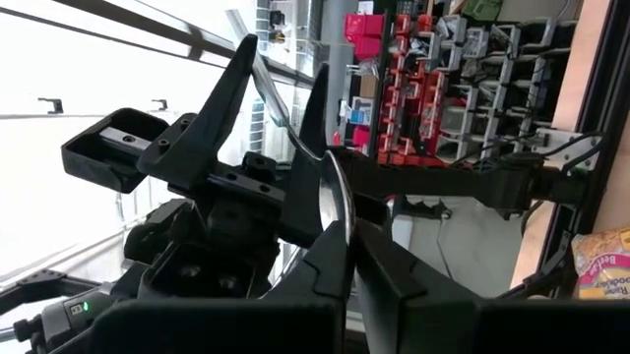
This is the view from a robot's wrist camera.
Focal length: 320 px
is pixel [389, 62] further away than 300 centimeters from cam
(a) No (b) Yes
(a)
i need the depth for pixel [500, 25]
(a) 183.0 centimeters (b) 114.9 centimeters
(a)
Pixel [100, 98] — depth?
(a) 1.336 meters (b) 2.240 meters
(b)
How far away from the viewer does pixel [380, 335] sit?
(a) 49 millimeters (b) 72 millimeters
(b)
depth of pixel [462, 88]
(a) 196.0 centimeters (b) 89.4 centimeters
(a)
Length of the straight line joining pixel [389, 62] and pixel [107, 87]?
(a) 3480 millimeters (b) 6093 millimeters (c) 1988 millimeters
(c)
